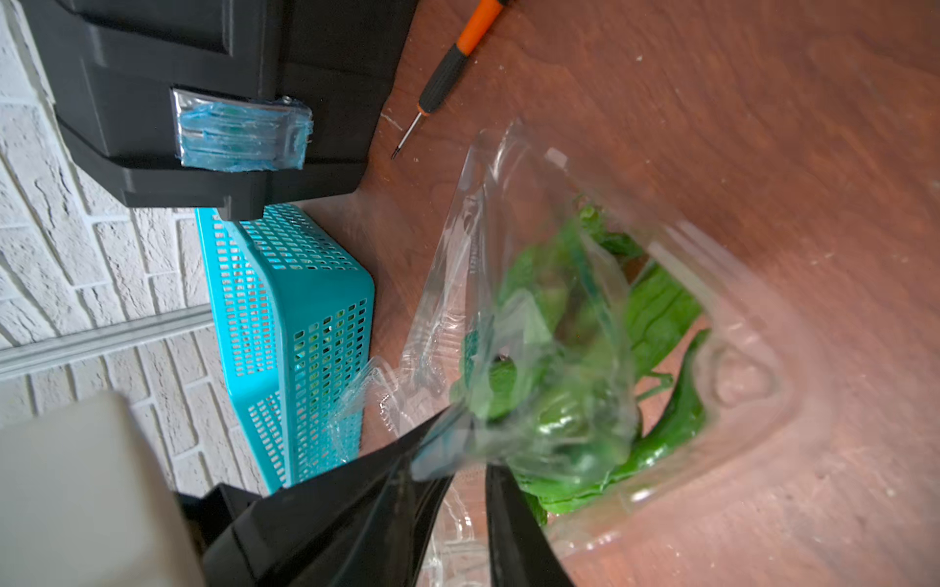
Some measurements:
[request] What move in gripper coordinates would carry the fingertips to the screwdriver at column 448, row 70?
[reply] left: 0.3 in / up: 4.3 in / forward: 6.6 in
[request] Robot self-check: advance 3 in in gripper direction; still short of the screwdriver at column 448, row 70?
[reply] yes
